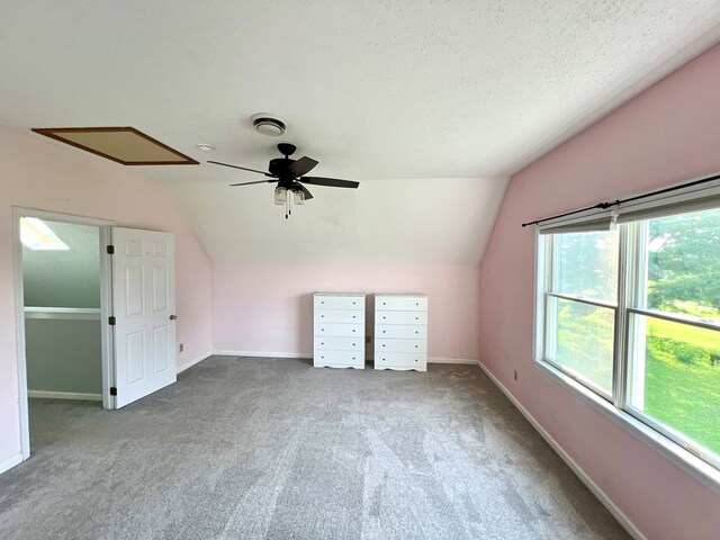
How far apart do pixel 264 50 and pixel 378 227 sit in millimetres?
2752

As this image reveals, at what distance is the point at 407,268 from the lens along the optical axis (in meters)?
4.46

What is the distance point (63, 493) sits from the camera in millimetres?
1854

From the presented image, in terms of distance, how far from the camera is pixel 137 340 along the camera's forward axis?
10.2 ft

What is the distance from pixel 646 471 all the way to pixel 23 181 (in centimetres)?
453

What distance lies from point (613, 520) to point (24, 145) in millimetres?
4777

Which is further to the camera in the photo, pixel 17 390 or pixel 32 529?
pixel 17 390

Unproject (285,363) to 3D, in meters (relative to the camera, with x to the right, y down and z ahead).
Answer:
(-1.15, 1.44, 4.31)

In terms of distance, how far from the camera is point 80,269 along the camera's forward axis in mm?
3676

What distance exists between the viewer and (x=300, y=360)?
14.7 ft

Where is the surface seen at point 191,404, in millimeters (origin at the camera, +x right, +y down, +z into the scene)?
(-1805, 1443, 3020)

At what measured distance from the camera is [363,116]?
1.89 m

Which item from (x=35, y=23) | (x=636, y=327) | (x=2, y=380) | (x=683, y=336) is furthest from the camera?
(x=2, y=380)

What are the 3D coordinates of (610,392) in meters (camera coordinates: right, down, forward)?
(1.67, 0.82, 1.88)

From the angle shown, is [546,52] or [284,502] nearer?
[546,52]

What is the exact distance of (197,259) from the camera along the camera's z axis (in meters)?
4.31

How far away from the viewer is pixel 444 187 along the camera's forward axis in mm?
3393

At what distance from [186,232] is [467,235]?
398cm

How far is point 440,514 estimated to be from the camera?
1.72 meters

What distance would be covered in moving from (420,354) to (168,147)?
3.77 metres

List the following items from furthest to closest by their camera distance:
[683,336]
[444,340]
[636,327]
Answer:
[444,340], [636,327], [683,336]

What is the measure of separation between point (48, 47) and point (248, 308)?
148 inches
